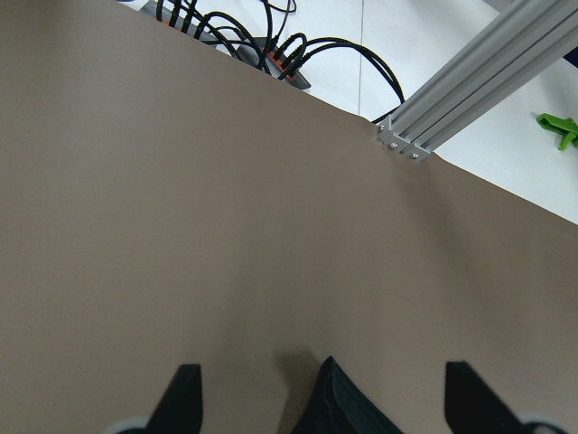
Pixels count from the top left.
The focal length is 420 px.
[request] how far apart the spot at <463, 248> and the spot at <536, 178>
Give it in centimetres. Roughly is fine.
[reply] About 34 cm
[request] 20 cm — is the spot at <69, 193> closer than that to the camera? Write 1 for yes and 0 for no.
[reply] 0
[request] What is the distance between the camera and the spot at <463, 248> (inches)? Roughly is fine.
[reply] About 20 in
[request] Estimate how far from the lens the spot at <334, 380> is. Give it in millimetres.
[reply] About 340 mm
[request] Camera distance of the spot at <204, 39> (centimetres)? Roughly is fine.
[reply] About 51 cm
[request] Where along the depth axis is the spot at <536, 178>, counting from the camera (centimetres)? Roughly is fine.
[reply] About 75 cm
